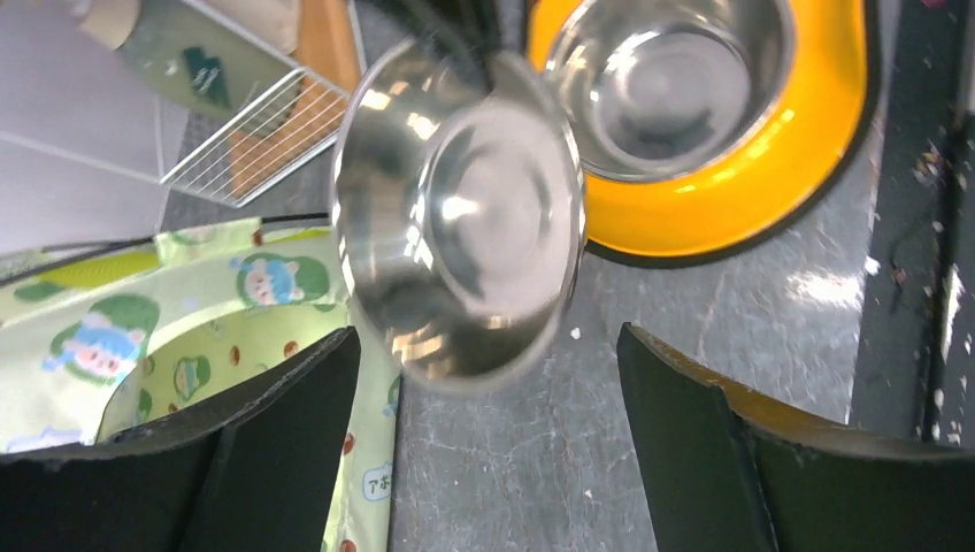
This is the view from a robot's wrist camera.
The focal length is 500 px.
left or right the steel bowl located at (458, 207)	left
